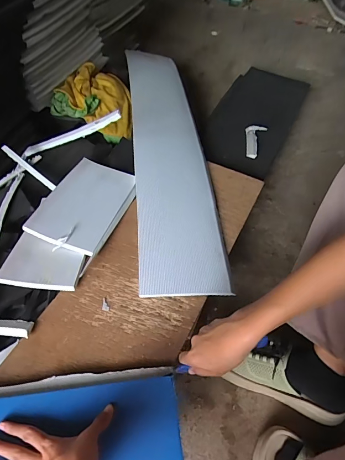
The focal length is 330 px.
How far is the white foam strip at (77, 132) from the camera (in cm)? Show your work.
Edge pixels: (22, 156), (120, 114)
Actual size ≈ 21.6 cm
Size in the image = √((120 − 22)² + (156 − 114)²) = 107 px
Distance = focal length × actual size ÷ size in the image = 330 × 21.6 ÷ 107 = 66.6 cm
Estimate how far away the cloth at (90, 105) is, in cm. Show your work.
Edge pixels: (53, 91), (131, 129)
Actual size ≈ 22.2 cm
Size in the image = √((131 − 53)² + (129 − 91)²) = 87 px
Distance = focal length × actual size ÷ size in the image = 330 × 22.2 ÷ 87 = 84.2 cm
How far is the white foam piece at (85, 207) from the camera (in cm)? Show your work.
Edge pixels: (107, 167), (54, 245)
Actual size ≈ 18.8 cm
Size in the image = √((107 − 54)² + (245 − 167)²) = 94 px
Distance = focal length × actual size ÷ size in the image = 330 × 18.8 ÷ 94 = 66.0 cm
